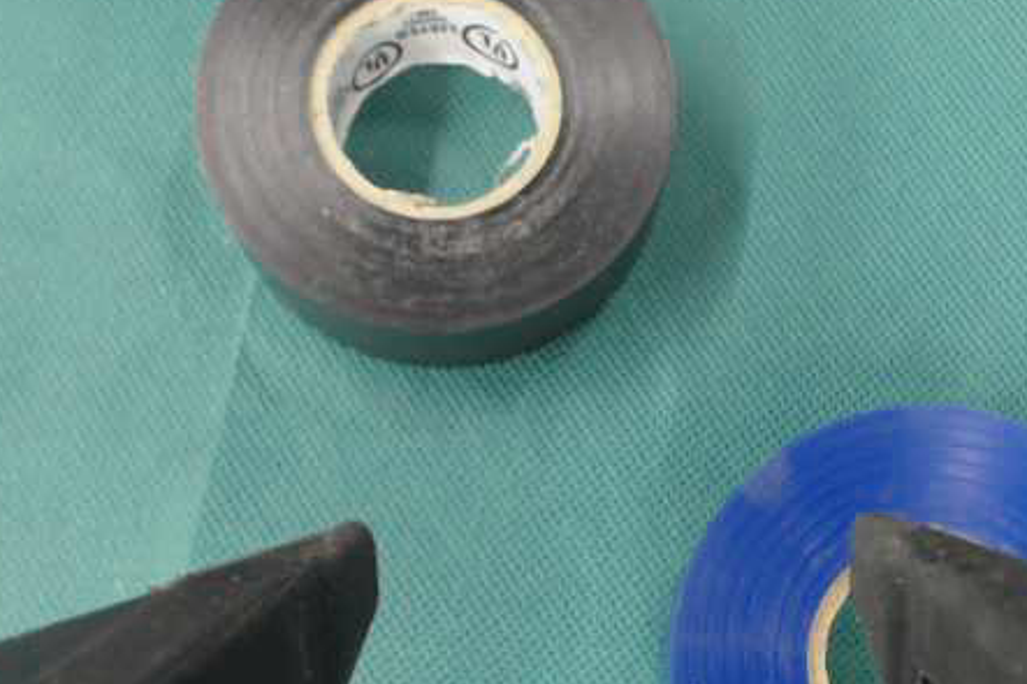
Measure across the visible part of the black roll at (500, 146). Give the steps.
True size ≈ 6.8 cm
Endpoints: (200, 146), (671, 146)
Size in the image = 671 - 200 = 471 px
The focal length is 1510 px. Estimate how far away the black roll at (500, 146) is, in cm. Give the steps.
Distance from the camera = focal length * true size / size in the image = 1510 * 6.8 / 471 = 21.8 cm
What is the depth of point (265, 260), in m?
0.22
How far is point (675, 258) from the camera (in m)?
0.24
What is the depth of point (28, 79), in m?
0.24
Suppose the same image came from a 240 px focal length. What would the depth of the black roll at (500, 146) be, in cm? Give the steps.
Distance from the camera = focal length * true size / size in the image = 240 * 6.8 / 471 = 3.5 cm
